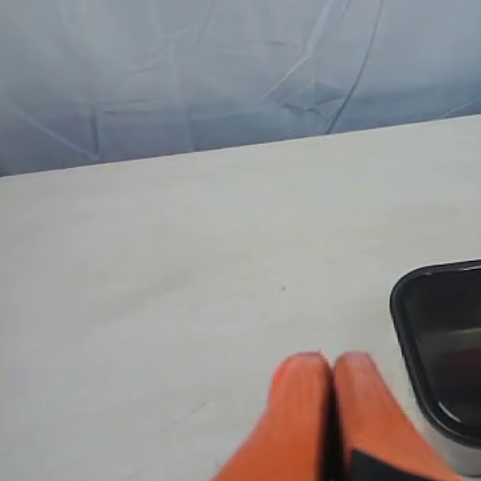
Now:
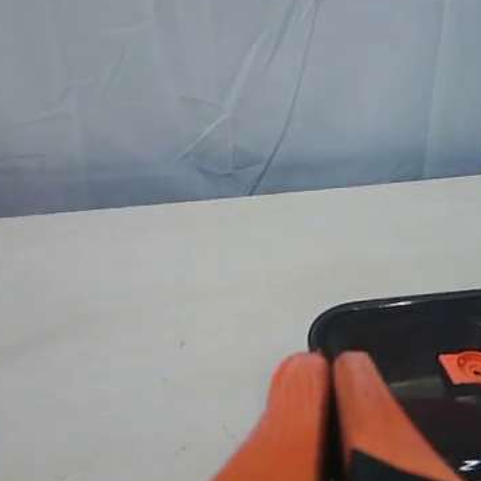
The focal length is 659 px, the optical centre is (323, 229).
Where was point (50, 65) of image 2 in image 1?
[149, 19]
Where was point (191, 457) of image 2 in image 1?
hidden
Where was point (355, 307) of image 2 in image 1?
[428, 271]
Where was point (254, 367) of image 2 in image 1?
[343, 311]
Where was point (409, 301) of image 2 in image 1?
[474, 266]
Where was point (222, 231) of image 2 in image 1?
[309, 174]
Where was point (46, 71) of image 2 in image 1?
[146, 25]
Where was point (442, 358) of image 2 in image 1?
out of view
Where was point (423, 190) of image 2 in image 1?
out of view
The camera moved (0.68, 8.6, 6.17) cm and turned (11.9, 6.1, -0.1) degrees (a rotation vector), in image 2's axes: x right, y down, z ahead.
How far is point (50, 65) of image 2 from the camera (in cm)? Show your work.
Same point in image 1: (149, 19)
Lens distortion: small
With the camera's turn undone = (149, 19) rotated by (-11.9, -6.1, 0.1) degrees = (81, 158)
Parallax in y = 158 − 65 = 93 px
Pixels from centre = 158 − 229 = -71 px
Depth = (focal length × move down − pixels from centre × move ahead) ÷ parallax = (659 × 8.6 − (-71) × 6.17) ÷ 93 = (5667.4 − (-438.07)) ÷ 93 = 6105.47 ÷ 93 = 65.7 cm
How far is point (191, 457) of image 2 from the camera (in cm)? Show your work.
Same point in image 1: hidden, so can't triangulate
Depth by eye ≈ 40.5 cm
